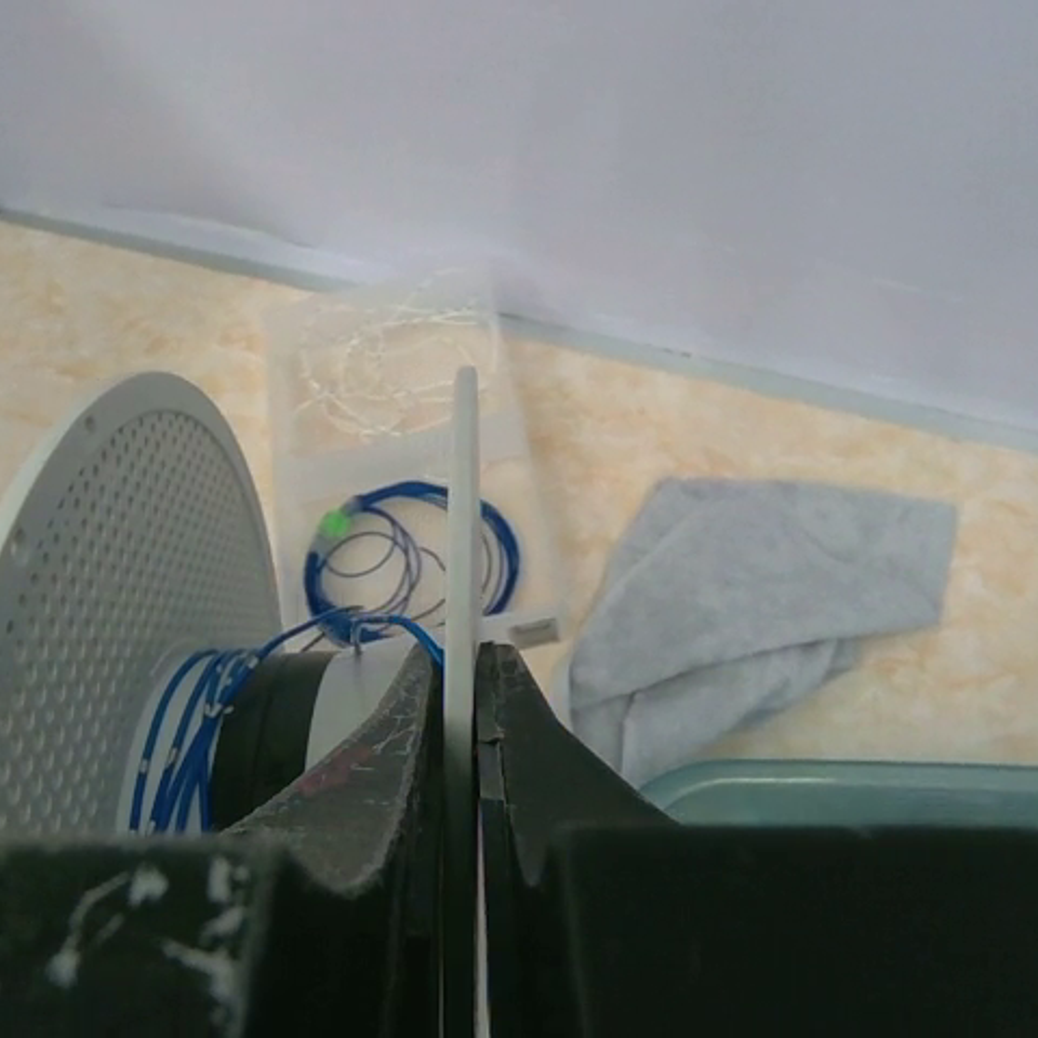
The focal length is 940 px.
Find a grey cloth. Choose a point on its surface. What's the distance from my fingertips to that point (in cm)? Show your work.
Where the fingertips would meet: pixel (472, 654), depth ≈ 14.9 cm
Grey cloth: pixel (762, 571), depth ≈ 56.5 cm
Forward = object depth - fingertip depth = 56.5 - 14.9 = 41.6 cm
Right of the fingertips ≈ 16.4 cm
Down from the fingertips ≈ 0.8 cm
Distance = sqrt(forward^2 + right^2 + down^2) = sqrt(41.6^2 + 16.4^2 + 0.8^2) = 44.7 cm
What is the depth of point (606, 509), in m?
0.643
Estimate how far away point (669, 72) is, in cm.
53.0
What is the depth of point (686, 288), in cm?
67.0
